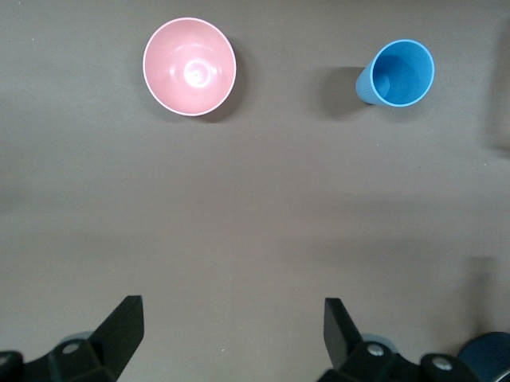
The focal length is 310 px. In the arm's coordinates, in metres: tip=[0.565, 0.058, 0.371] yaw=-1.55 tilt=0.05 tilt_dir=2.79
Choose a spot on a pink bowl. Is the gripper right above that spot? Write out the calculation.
Pink bowl: pixel (188, 56)
Where the gripper would land: (252, 192)
Offset right in the picture ≈ -0.094 m
Offset up in the picture ≈ 0.219 m
Picture right, in the arm's axes = (cos(yaw), sin(yaw)) = (cos(-1.55), sin(-1.55)) = (0.021, -1.000)
Picture up, in the arm's axes = (-sin(yaw), cos(yaw)) = (1.000, 0.021)
Move = offset right * picture right + offset up * picture up = -0.094 * (0.021, -1.000) + 0.219 * (1.000, 0.021) = (0.217, 0.099) m
Goal = tip + move = (0.565, 0.058) + (0.217, 0.099) = (0.782, 0.157) m
Distance to move = sqrt(0.217^2 + 0.099^2) = 0.239 m
Lined up (within 0.02 m)? 0.239 >= 0.02, so no
